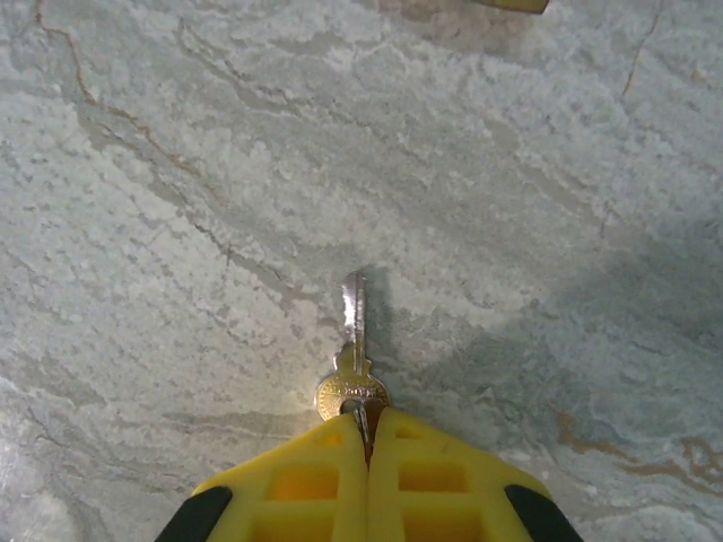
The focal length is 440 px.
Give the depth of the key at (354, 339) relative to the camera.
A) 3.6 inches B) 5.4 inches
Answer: A) 3.6 inches
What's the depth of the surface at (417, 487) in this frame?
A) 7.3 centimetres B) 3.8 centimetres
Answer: A) 7.3 centimetres
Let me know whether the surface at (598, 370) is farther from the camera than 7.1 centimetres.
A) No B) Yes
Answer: B) Yes
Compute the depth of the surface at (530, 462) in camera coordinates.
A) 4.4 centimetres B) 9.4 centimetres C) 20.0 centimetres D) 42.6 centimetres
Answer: B) 9.4 centimetres
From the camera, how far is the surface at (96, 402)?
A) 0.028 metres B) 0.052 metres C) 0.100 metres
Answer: C) 0.100 metres
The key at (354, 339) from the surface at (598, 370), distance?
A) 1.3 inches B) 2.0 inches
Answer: B) 2.0 inches
